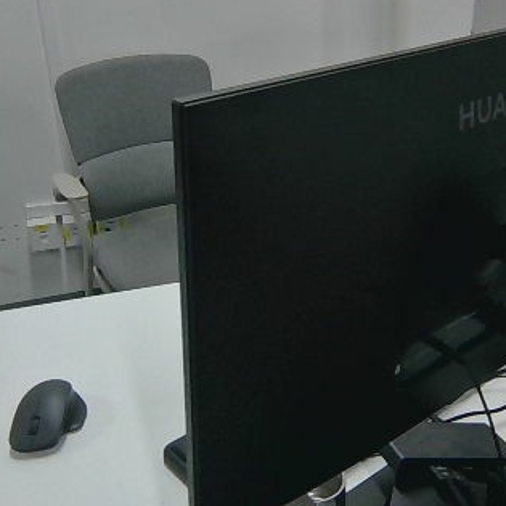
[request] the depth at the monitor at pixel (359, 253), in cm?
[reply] ~48.9 centimetres
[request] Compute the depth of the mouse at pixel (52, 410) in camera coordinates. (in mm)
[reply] ~813 millimetres
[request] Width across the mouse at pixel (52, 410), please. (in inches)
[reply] ~3.3 inches
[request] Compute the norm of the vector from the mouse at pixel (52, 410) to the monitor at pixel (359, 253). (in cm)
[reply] ~48.4 centimetres
